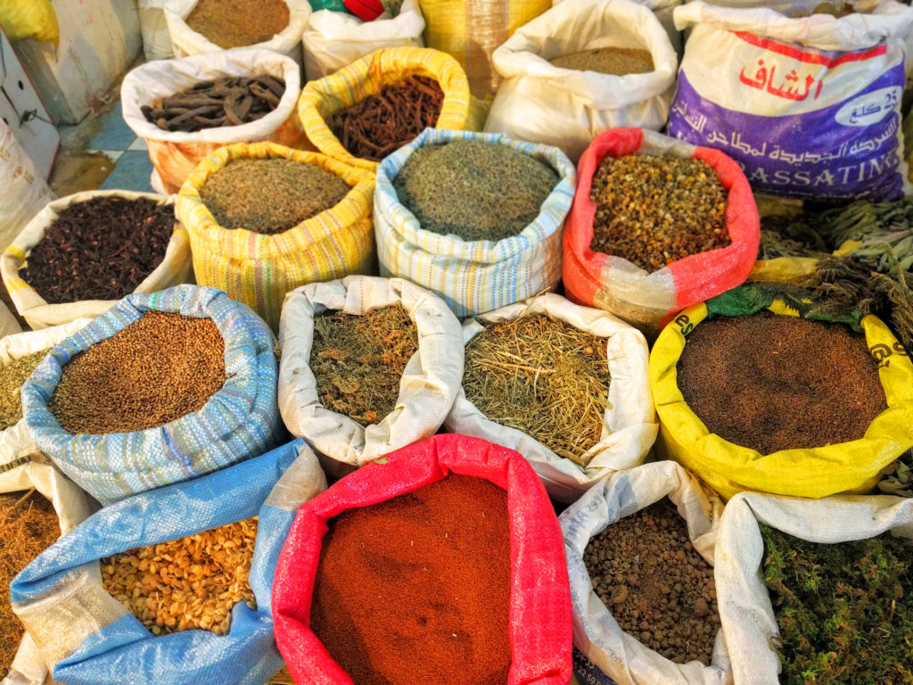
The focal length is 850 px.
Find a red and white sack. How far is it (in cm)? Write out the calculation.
Position in the image: (675, 276)
Endpoints: (565, 284), (753, 196)
Apparent size = sqrt((753 - 565)**2 + (284 - 196)**2) = 208 px
Actual size ~ 39.8 cm
Distance from the camera = focal length * actual size / apparent size = 850 * 39.8 / 208 = 162.6 cm
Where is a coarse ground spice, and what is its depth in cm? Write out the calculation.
Position in the image: (781, 382)
Endpoints: (677, 367), (883, 394)
Apparent size = sqrt((883 - 677)**2 + (394 - 367)**2) = 208 px
Actual size ~ 37.7 cm
Distance from the camera = focal length * actual size / apparent size = 850 * 37.7 / 208 = 154.1 cm
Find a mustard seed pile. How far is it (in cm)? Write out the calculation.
Position in the image: (142, 375)
Endpoints: (52, 412), (224, 341)
Apparent size = sqrt((224 - 52)**2 + (412 - 341)**2) = 186 px
Actual size ~ 32.3 cm
Distance from the camera = focal length * actual size / apparent size = 850 * 32.3 / 186 = 147.6 cm
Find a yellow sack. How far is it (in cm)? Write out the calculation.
Position in the image: (285, 251)
Endpoints: (190, 241), (373, 230)
Apparent size = sqrt((373 - 190)**2 + (241 - 230)**2) = 183 px
Actual size ~ 36.7 cm
Distance from the camera = focal length * actual size / apparent size = 850 * 36.7 / 183 = 170.5 cm
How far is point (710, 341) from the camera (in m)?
1.61
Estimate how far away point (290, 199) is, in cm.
172.8
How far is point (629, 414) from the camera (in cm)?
154.0
